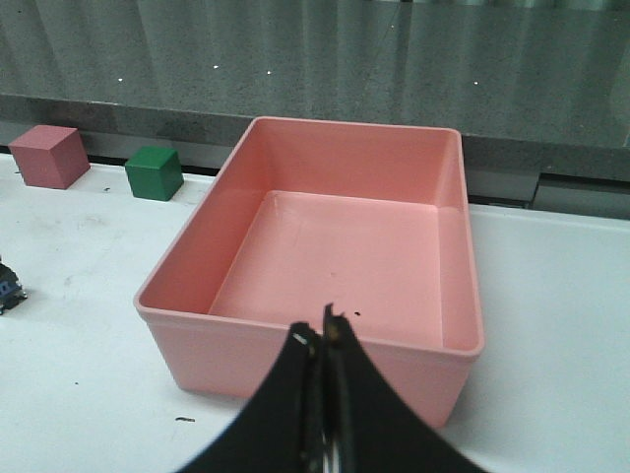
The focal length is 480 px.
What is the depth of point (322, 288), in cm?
48.4
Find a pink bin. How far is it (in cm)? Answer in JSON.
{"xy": [320, 212], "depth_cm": 58.5}
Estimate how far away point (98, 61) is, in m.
0.724
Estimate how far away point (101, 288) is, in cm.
49.5
